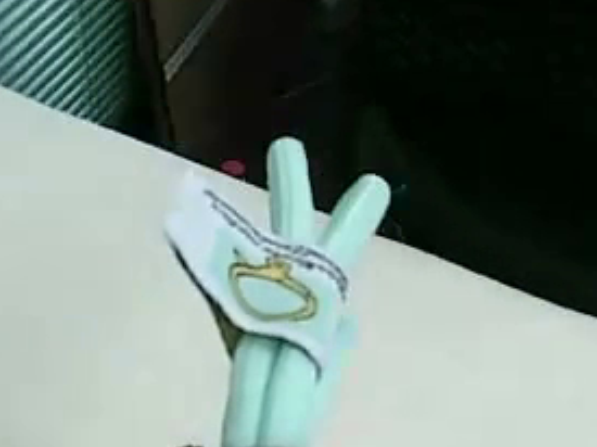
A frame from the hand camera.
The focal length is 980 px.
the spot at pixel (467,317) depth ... 415mm
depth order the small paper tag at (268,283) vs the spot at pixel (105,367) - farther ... the spot at pixel (105,367)
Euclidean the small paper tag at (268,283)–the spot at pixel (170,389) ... 243mm
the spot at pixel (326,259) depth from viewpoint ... 166mm
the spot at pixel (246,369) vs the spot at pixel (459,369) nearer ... the spot at pixel (246,369)
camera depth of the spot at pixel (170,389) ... 388mm
